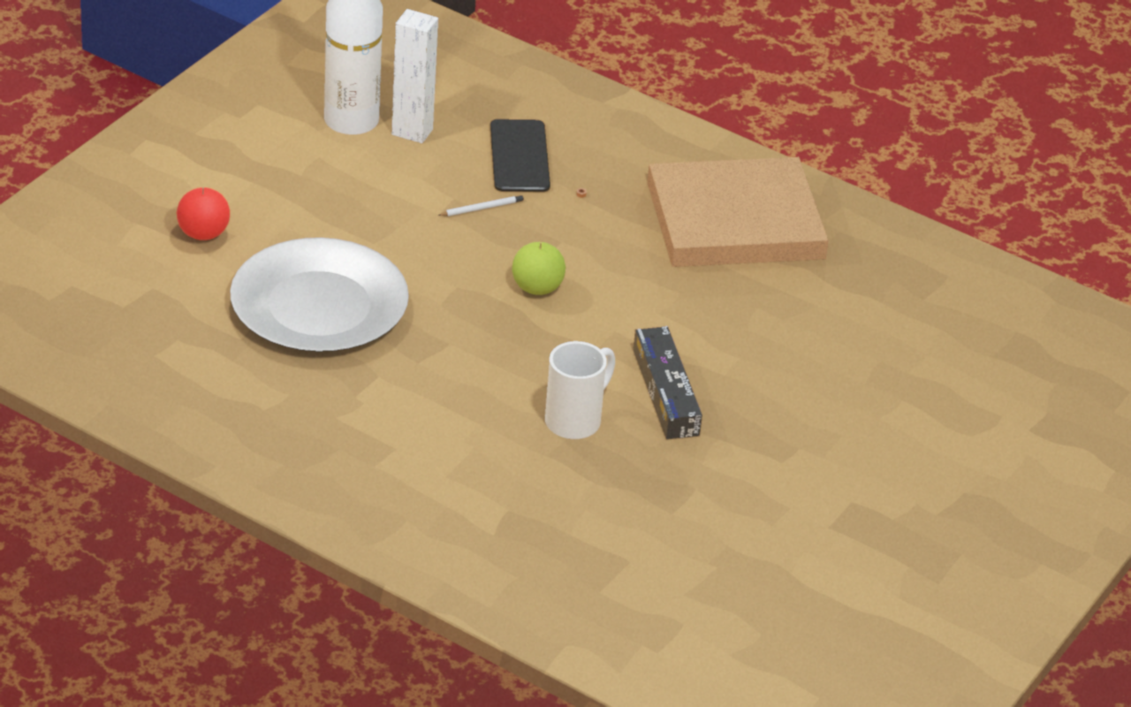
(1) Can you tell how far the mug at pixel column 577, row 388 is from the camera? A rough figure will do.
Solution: 4.0 m
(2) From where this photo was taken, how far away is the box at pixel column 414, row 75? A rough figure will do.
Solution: 4.4 m
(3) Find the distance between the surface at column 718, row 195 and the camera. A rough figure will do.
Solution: 4.4 m
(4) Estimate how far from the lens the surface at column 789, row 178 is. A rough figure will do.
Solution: 4.4 m
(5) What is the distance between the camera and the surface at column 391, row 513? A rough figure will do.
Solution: 3.9 m
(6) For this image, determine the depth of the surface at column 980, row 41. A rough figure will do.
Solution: 6.1 m
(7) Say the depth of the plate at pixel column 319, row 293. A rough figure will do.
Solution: 4.2 m
